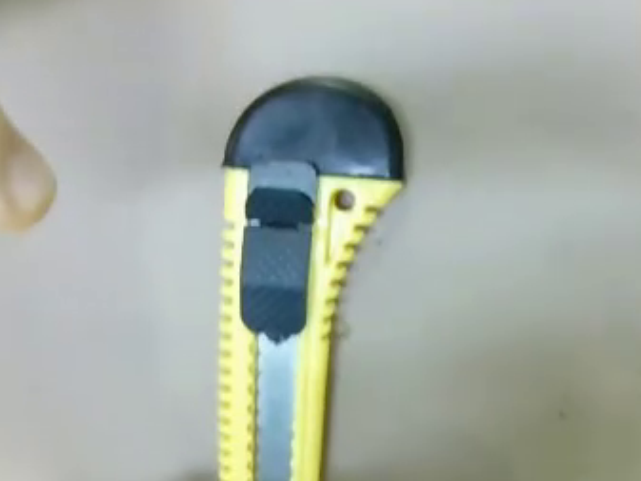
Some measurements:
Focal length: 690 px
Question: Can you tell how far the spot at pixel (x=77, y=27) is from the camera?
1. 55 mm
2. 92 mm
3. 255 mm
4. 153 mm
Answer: 4

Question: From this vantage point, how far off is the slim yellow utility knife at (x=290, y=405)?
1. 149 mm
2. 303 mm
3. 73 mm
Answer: 1

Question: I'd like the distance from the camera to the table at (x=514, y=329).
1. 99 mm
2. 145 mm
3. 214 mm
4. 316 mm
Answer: 2

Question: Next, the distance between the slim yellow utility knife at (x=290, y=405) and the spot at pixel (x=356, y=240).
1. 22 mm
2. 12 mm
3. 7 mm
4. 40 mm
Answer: 4

